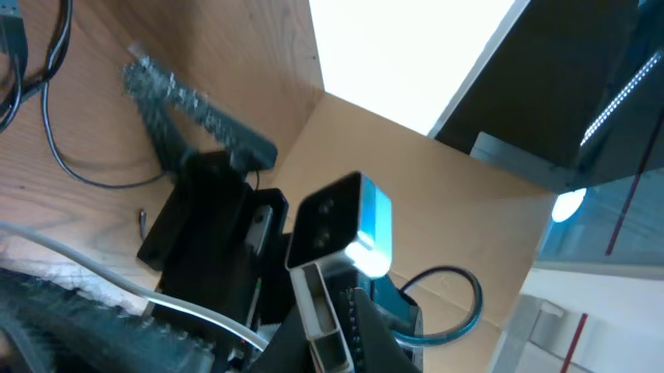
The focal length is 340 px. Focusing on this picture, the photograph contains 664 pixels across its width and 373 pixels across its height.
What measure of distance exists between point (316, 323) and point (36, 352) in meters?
0.105

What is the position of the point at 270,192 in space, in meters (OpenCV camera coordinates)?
(-0.037, 0.003, 0.197)

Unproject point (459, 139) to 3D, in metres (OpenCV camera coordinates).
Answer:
(0.380, -0.146, 1.025)

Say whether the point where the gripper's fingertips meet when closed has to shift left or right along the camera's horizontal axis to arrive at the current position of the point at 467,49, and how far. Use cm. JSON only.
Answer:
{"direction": "right", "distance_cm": 25.5}

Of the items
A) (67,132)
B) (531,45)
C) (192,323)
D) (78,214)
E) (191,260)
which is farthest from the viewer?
(531,45)

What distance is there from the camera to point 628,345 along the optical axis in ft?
6.184

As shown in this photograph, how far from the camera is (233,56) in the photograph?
548 millimetres

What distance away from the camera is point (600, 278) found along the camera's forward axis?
1.797 m

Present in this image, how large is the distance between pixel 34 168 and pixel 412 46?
0.651 metres

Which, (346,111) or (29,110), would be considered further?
(346,111)

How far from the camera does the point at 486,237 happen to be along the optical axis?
979mm

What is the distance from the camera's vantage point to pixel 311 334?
70 mm

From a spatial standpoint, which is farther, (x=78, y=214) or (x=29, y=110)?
(x=78, y=214)

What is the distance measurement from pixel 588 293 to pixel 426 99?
1942mm

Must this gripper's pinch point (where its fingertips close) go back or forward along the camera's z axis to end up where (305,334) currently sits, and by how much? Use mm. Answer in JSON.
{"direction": "back", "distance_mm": 28}

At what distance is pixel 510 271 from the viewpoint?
0.958m

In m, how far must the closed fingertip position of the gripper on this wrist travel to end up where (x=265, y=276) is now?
0.095

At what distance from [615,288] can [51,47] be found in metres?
2.374

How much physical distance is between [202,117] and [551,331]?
9.625 ft

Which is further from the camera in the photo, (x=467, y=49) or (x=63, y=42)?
(x=467, y=49)

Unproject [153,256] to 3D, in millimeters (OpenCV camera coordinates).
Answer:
(-91, 35, 167)

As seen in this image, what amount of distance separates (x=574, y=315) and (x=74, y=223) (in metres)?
2.872

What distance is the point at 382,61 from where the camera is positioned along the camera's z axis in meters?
0.798

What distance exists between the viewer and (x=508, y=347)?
2.498 metres

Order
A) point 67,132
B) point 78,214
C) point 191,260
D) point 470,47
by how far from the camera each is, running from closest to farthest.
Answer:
point 191,260, point 67,132, point 78,214, point 470,47

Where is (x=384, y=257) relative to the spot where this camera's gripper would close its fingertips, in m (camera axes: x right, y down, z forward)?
(0.020, -0.007, 0.031)

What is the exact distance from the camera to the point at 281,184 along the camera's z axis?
1029 mm
